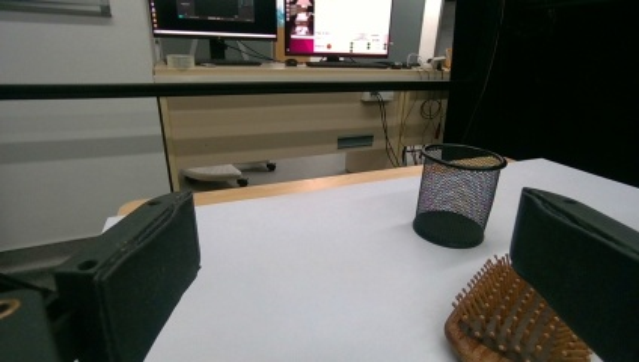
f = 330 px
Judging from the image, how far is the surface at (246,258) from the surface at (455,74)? 150.4cm
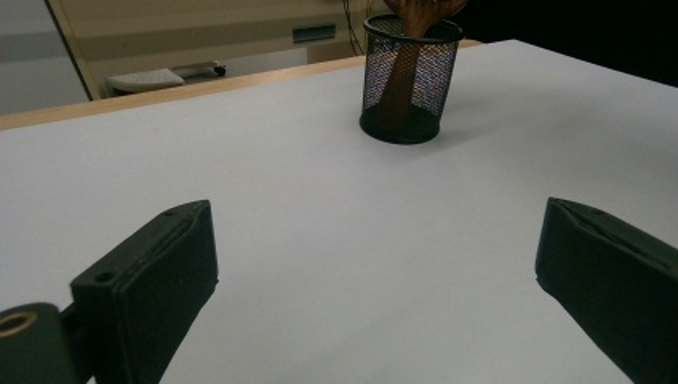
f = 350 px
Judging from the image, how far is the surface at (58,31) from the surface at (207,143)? 115.2cm
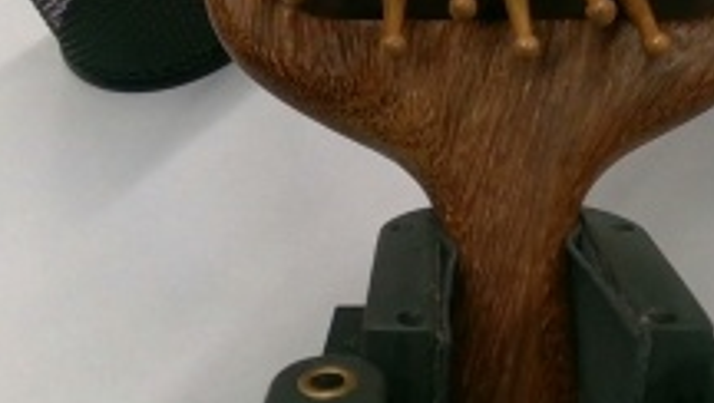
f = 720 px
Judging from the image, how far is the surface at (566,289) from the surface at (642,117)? 2.4cm
